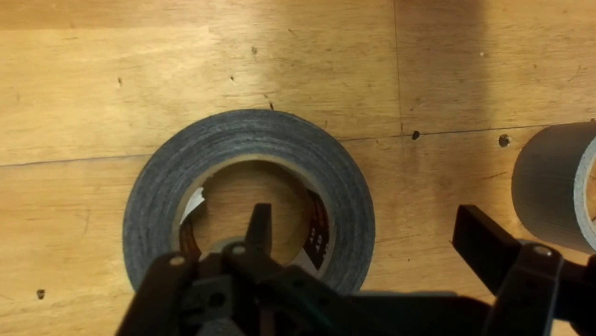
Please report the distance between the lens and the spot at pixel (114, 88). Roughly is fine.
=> ~207 mm
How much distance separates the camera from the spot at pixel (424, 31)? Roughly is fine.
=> ~238 mm
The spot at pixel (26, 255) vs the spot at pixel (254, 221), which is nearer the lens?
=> the spot at pixel (254, 221)
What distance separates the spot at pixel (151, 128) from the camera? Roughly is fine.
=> ~211 mm
